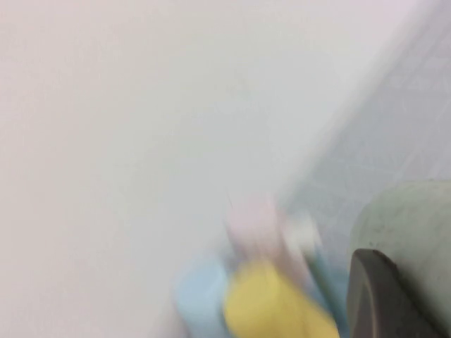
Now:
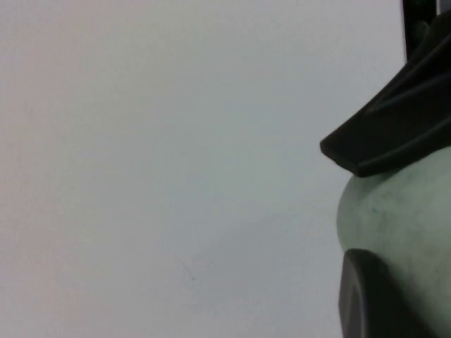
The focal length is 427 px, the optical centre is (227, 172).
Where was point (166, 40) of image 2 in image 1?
out of view
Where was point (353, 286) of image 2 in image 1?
on the gripper
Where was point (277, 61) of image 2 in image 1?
out of view
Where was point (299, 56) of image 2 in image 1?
out of view
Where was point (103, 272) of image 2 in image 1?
out of view
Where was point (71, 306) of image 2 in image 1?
out of view
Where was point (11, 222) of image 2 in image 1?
out of view
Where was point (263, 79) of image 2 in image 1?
out of view
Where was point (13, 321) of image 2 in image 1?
out of view
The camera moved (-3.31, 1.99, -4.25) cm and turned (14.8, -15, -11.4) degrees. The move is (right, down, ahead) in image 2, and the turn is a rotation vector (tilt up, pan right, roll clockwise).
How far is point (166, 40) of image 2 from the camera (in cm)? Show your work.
Match in image 1: out of view, so can't triangulate
Estimated depth ~ 47.7 cm
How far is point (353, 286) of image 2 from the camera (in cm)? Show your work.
Match in image 1: it moves with the camera, so can't triangulate
Estimated depth ~ 10.0 cm
